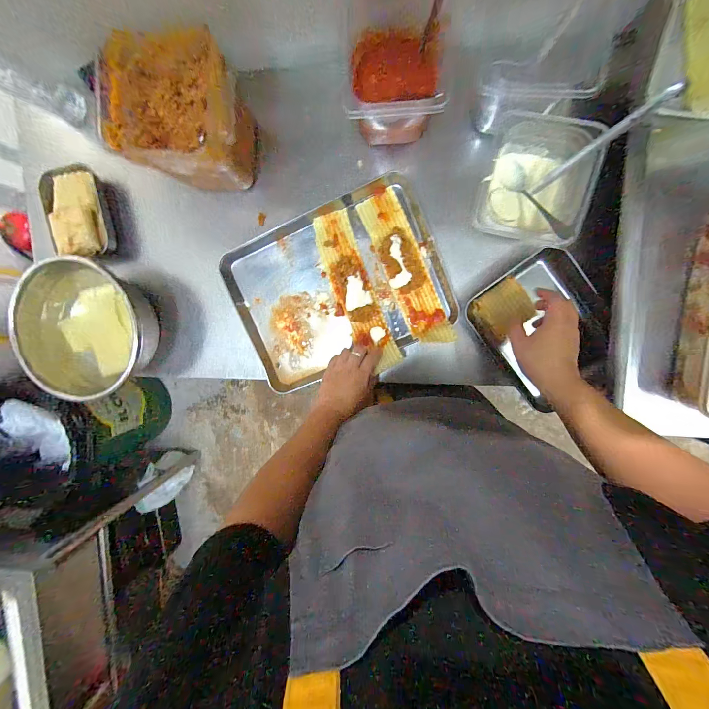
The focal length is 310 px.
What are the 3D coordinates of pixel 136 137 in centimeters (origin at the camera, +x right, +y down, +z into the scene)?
(-35.0, -34.9, 49.7)

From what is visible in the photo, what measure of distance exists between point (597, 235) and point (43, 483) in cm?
186.9

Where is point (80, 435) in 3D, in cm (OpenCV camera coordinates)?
(-94.5, 28.0, 106.6)

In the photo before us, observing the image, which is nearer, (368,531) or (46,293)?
(368,531)

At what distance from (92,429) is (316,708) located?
1.323 meters

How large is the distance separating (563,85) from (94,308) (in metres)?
0.903

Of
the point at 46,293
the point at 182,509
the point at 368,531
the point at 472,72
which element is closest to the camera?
the point at 368,531

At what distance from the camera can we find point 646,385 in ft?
1.548

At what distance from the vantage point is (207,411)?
150.1 cm

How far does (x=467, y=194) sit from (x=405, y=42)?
25.2 cm

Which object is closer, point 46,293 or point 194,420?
point 46,293

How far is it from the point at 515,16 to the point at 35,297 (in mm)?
951

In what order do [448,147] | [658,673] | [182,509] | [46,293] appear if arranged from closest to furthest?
1. [658,673]
2. [448,147]
3. [46,293]
4. [182,509]

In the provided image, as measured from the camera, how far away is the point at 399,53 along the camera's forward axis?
486 millimetres

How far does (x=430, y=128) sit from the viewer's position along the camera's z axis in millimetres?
554

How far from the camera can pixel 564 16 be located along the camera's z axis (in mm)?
424

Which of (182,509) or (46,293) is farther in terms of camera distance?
(182,509)

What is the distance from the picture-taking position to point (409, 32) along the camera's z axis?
469 millimetres

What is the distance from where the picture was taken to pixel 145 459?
1.351 metres

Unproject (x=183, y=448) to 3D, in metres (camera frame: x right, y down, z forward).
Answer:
(-0.815, 0.450, 1.479)

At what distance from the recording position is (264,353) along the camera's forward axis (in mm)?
646

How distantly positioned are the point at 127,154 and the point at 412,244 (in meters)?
0.485

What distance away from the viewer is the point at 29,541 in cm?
101.5
